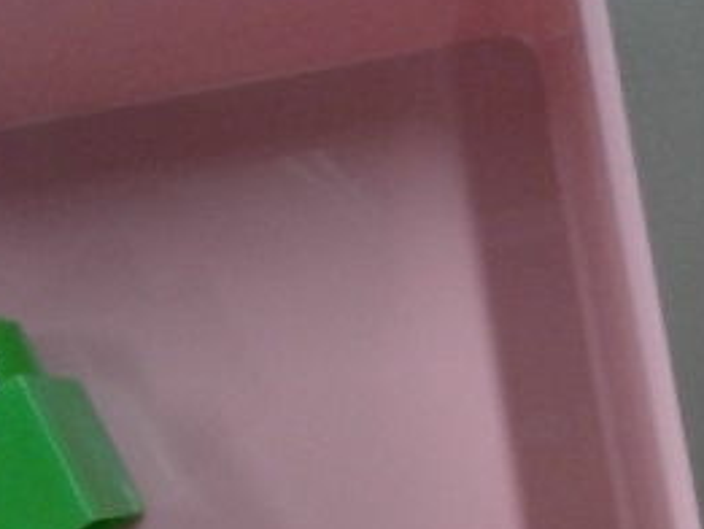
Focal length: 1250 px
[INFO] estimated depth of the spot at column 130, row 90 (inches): 12.1
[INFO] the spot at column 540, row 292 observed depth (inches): 11.8
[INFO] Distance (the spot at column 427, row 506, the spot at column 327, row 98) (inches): 4.1
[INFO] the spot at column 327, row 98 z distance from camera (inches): 12.3
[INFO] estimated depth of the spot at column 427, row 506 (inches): 11.8
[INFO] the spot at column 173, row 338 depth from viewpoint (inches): 12.4
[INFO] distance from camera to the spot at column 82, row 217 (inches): 12.7
